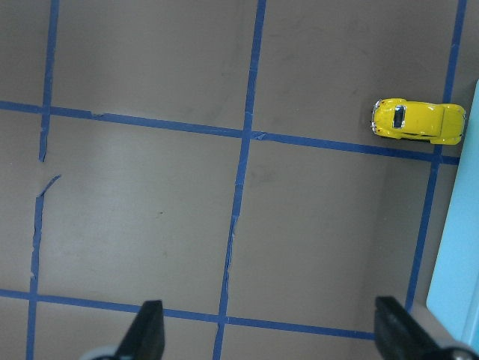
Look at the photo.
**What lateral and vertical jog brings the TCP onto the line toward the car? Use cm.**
right by 16.7 / up by 10.1

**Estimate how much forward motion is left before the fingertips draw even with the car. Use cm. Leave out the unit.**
25.1

